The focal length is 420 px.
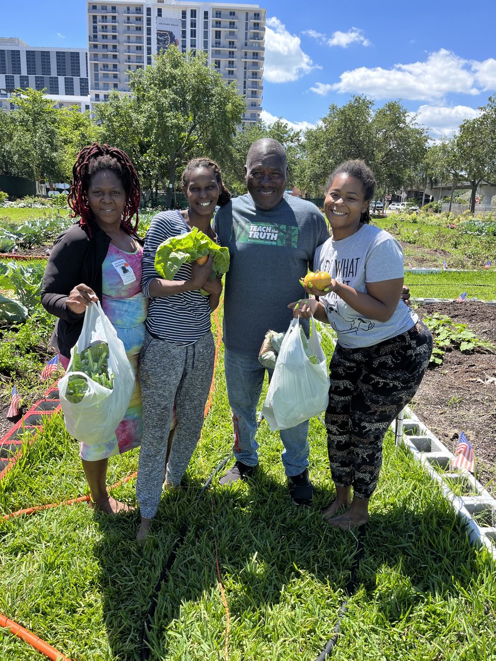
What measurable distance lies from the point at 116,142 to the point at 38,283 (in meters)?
27.2

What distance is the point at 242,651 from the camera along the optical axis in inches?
72.9

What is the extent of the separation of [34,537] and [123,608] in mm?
717

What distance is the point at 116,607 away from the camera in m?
2.03

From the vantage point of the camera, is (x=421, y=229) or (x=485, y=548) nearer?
(x=485, y=548)

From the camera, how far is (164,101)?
2794 cm

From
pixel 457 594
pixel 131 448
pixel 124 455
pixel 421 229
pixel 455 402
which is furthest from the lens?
pixel 421 229

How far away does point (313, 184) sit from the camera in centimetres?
3900

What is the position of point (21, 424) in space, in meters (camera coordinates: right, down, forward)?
(-1.74, 0.72, 3.25)

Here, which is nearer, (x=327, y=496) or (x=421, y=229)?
(x=327, y=496)

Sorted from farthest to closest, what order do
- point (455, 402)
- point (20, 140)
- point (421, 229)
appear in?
point (20, 140), point (421, 229), point (455, 402)

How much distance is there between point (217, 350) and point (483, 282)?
761 centimetres

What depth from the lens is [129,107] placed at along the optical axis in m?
28.8

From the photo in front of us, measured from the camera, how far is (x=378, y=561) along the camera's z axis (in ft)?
7.47

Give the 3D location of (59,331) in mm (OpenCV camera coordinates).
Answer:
(-1028, 5, 2307)

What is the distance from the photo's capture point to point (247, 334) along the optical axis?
2.62 meters

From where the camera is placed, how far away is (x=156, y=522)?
254cm

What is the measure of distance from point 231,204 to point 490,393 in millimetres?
3098

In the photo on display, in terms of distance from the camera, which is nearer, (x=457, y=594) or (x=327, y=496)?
(x=457, y=594)

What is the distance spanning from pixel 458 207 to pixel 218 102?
2497 cm

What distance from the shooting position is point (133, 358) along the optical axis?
236cm

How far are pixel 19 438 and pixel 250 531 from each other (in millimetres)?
1869

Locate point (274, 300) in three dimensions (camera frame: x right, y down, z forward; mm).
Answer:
(157, -180, 2533)
